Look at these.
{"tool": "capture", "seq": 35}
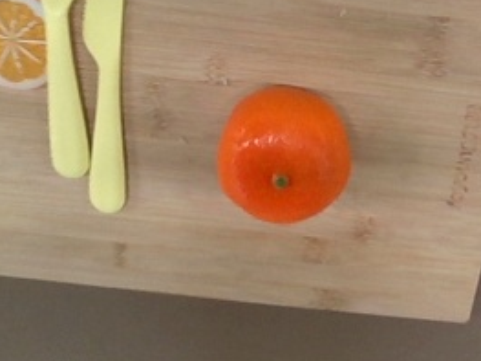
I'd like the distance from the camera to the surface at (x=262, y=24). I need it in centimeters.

40.2 centimetres

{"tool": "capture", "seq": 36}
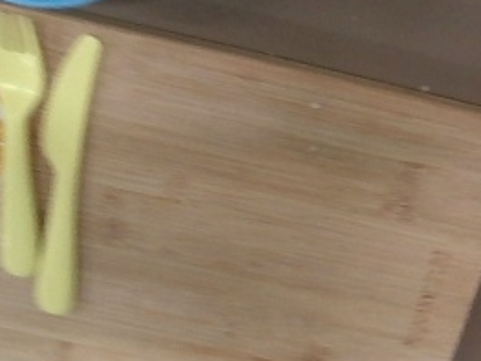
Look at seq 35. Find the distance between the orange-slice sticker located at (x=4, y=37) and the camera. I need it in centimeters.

41.9 centimetres

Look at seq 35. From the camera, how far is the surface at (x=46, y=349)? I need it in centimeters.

53.0 centimetres

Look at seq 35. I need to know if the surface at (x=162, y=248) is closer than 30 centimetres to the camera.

no

